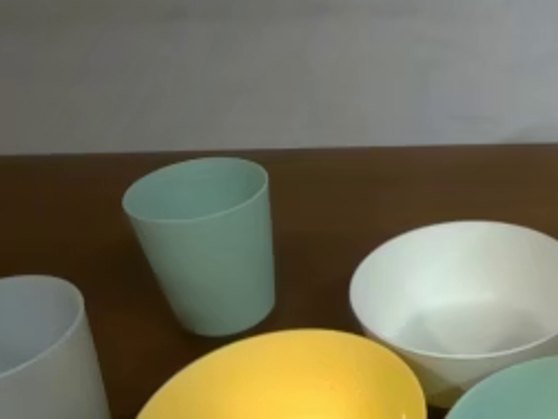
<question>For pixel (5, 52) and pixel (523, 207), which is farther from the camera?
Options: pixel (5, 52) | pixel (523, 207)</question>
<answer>pixel (5, 52)</answer>
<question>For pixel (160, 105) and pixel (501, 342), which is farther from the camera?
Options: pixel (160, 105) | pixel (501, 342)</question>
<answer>pixel (160, 105)</answer>
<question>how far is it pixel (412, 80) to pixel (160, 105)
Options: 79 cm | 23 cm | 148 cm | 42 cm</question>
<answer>23 cm</answer>
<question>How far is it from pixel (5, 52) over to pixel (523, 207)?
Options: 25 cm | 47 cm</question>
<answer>47 cm</answer>
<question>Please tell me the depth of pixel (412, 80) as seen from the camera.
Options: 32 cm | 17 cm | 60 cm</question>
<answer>60 cm</answer>
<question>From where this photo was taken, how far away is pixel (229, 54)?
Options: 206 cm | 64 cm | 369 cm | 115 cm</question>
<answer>64 cm</answer>
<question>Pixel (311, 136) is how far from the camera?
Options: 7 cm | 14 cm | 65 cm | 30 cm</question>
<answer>65 cm</answer>
